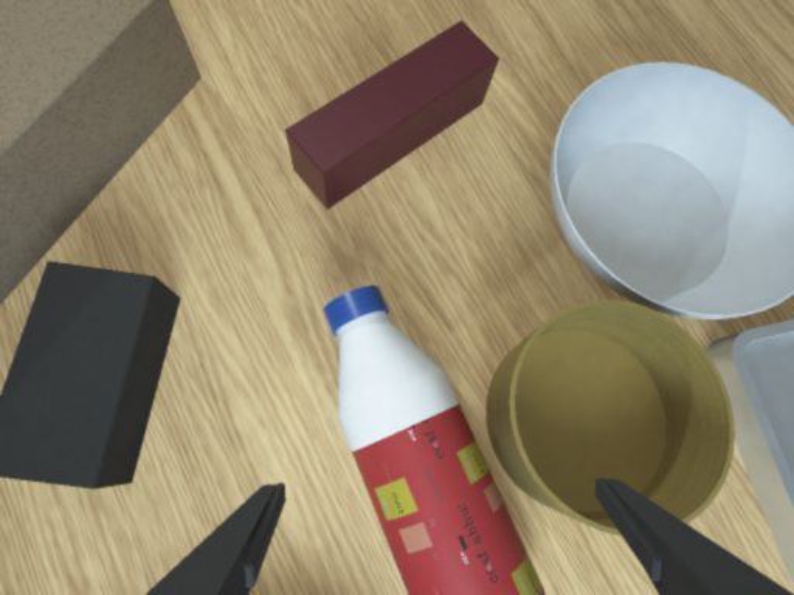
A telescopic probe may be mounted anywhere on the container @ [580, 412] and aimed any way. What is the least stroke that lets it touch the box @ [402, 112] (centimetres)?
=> 12.5
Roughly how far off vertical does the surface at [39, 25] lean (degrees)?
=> 90
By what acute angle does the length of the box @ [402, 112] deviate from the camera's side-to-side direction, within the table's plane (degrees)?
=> 39
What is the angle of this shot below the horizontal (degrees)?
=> 73
